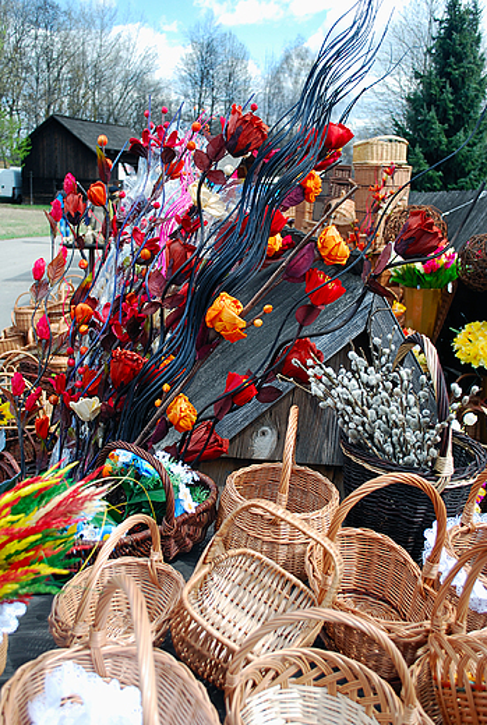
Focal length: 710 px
Question: Find the distance between the basket handle at 325,618 and the camera. Roughly is fine.
Answer: approximately 1.0 metres

Question: Which is closer to where the photo was taken from, the small wicker basket at 317,682 or the wicker basket at 383,582?
Answer: the small wicker basket

Question: what's the real distance the basket handle at 325,618 to the wicker basket at 383,582
Roughly is fine.
Answer: approximately 0.5 metres

Question: Before I do anything, I need to know how wide the basket handle at 325,618 is. Roughly is fine.
Answer: approximately 0.2 metres

Question: Please check if the wicker basket at 383,582's width goes beyond 0.1 metres. Reply YES or NO.
Answer: YES

Question: What is the length of the woven basket rim at 424,473 at its widest or tallest, whichever is longer? Roughly is fine.
Answer: approximately 0.3 metres

Question: What's the real length of the wicker basket at 383,582, longest dimension? Roughly is fine.
Answer: approximately 0.4 metres

